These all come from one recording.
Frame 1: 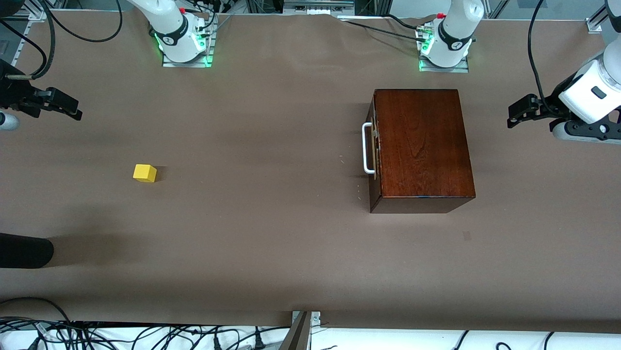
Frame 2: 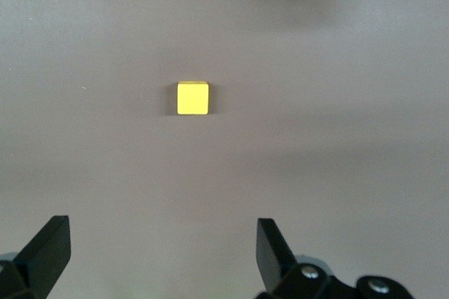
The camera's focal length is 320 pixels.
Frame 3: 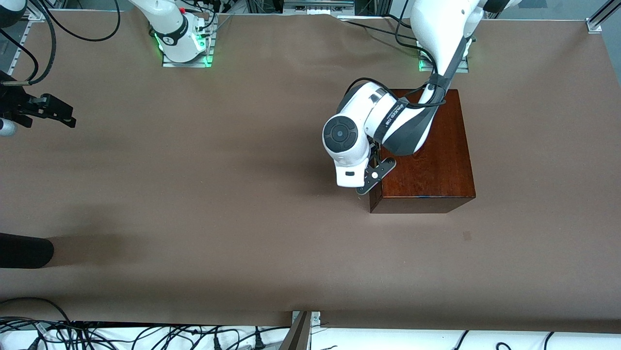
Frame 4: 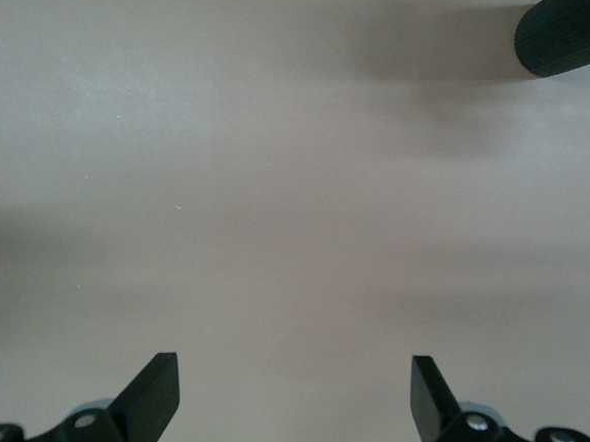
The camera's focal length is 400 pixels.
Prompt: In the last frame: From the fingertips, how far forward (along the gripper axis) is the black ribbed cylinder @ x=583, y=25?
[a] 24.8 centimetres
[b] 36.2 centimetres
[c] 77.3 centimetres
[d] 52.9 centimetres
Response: a

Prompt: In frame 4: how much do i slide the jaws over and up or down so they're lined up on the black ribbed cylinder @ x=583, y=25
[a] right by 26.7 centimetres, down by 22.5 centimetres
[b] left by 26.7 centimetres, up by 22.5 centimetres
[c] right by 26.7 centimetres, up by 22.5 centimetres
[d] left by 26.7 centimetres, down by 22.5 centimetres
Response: c

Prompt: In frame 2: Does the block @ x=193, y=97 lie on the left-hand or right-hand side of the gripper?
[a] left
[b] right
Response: b

